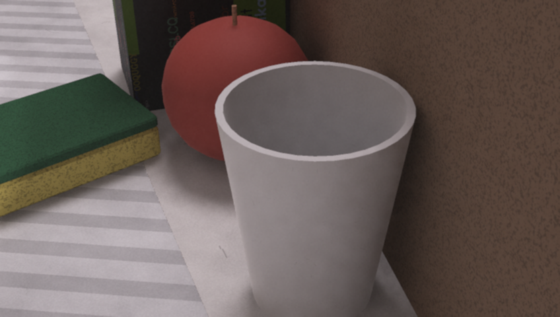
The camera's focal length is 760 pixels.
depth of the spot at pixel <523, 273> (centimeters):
22
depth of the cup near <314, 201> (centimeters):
27
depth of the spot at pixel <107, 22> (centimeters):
58
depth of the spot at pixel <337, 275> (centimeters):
29
